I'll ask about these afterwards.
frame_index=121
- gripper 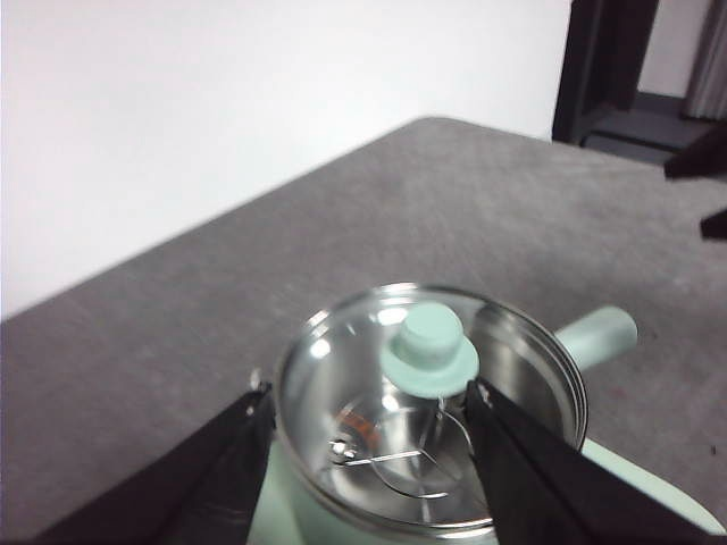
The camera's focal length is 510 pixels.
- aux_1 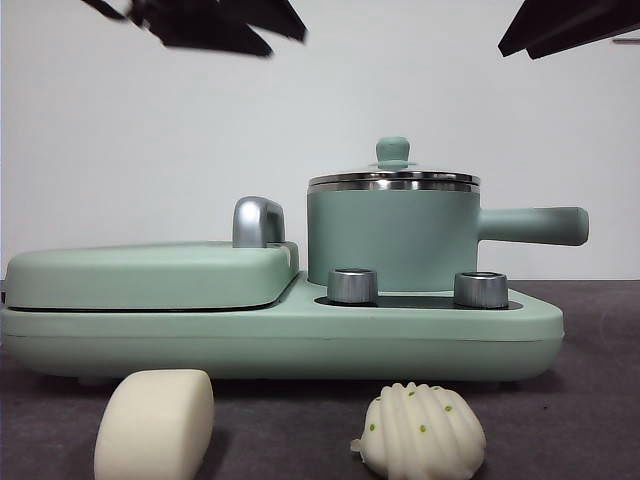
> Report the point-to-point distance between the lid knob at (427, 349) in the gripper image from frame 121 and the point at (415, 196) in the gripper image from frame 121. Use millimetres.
~503 mm
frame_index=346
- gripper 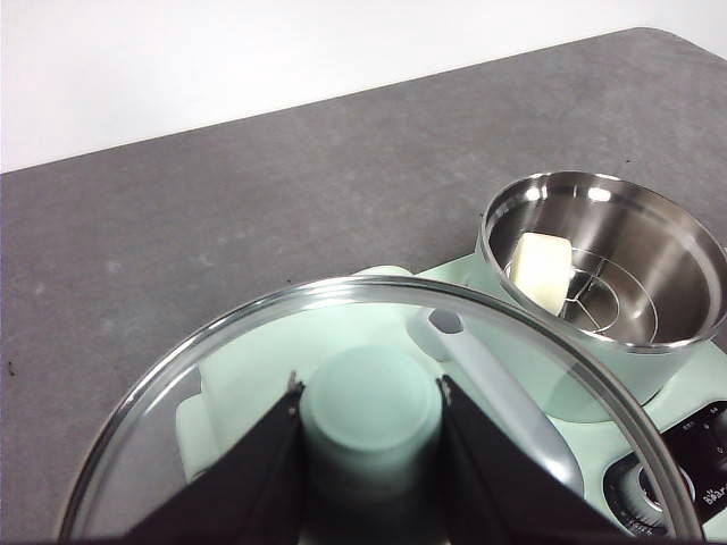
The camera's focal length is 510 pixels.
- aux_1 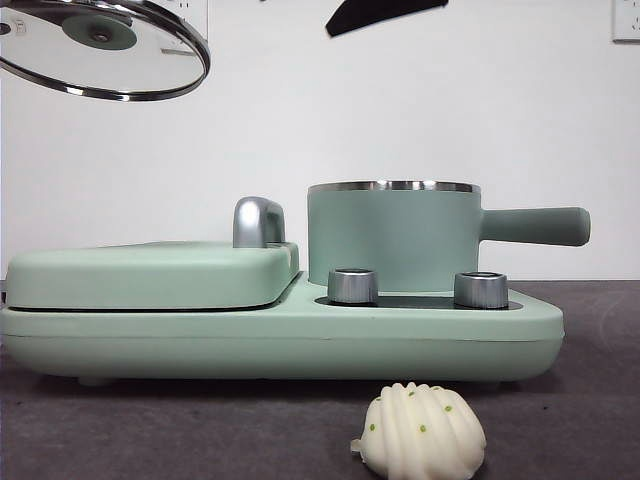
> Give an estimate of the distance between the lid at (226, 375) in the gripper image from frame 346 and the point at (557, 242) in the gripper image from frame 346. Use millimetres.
~263 mm
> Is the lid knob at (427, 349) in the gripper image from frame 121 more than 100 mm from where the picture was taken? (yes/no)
yes
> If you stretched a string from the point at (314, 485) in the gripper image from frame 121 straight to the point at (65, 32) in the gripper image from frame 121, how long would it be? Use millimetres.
~507 mm
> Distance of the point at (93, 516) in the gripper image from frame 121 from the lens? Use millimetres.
~72 mm
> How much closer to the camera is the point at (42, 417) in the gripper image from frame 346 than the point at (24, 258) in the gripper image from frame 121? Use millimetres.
161 mm
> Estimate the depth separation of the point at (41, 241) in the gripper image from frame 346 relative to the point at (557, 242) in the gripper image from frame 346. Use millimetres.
~151 mm
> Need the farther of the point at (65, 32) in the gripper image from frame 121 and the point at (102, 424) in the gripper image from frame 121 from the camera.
the point at (65, 32) in the gripper image from frame 121
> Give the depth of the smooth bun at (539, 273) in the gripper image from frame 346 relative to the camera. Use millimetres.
~349 mm
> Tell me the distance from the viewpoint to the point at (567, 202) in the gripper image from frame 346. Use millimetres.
~388 mm
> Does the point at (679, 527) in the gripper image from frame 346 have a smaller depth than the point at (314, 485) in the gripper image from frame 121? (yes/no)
yes
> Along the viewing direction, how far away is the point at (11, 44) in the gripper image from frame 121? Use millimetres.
~474 mm
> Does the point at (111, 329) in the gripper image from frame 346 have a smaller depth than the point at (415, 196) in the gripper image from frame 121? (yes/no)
yes
